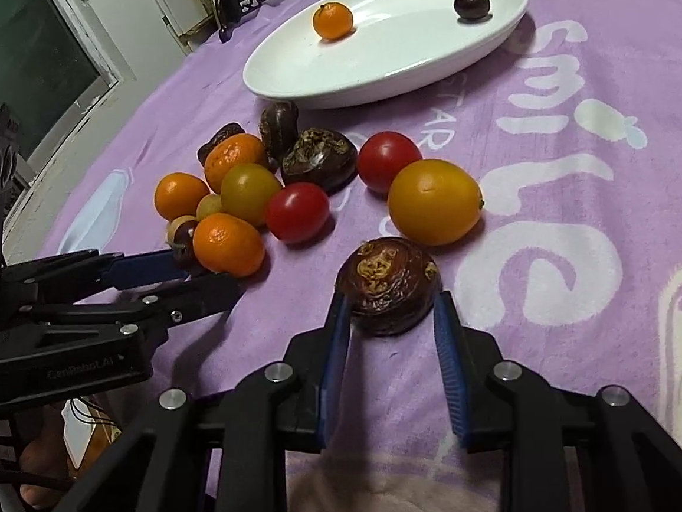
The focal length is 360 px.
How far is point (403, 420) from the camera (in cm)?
10.7
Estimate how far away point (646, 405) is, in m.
0.083
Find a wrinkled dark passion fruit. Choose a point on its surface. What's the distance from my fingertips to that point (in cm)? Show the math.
Where the fingertips would meet: at (398, 311), depth ≈ 12.9 cm
Wrinkled dark passion fruit: at (389, 285), depth ≈ 12.4 cm
Forward = object depth − fingertip depth = 12.4 − 12.9 = -0.5 cm
Right of the fingertips ≈ -0.3 cm
Down from the fingertips ≈ -1.1 cm
Total distance = √(forward² + right² + down²) = √((-0.5)² + (-0.3)² + (-1.1)²) = 1.2 cm
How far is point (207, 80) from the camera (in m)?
0.431
